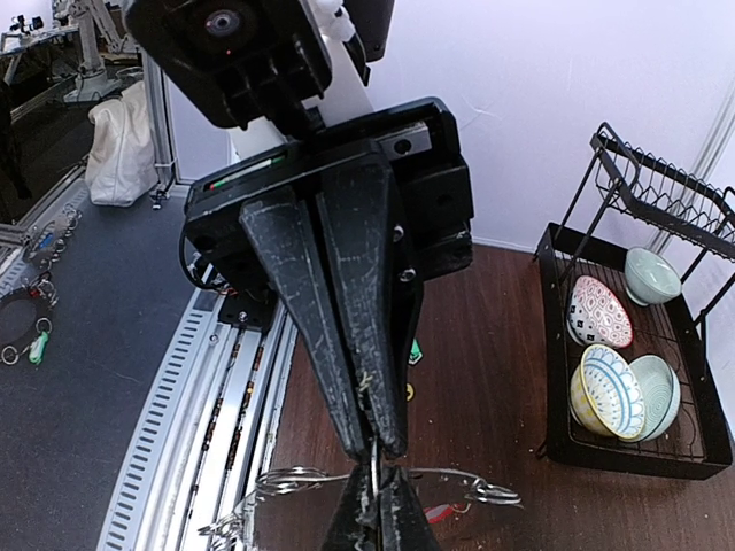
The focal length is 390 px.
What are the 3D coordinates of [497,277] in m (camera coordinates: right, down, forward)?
(0.201, 0.009, 0.604)

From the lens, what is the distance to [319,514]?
31.8cm

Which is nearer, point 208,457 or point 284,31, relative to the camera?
point 284,31

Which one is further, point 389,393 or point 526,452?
point 526,452

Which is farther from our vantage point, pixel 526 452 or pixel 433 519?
pixel 526 452

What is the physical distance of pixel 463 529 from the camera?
1.058 ft

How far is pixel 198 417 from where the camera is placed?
0.372 m

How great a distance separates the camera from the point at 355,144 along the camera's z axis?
11.7 cm

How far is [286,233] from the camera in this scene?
4.13 inches

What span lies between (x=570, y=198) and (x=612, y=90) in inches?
8.53

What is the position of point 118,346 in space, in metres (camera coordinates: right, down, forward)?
(-0.316, 0.093, 0.410)

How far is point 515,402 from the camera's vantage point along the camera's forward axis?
0.441m

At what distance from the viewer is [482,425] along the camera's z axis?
414mm

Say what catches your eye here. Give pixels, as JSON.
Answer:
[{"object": "keyring", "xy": [301, 478]}]

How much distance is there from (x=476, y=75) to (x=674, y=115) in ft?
1.268

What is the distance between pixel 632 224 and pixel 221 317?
77.3 centimetres

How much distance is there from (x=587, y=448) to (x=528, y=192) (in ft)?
1.516

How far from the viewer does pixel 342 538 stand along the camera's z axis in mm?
61
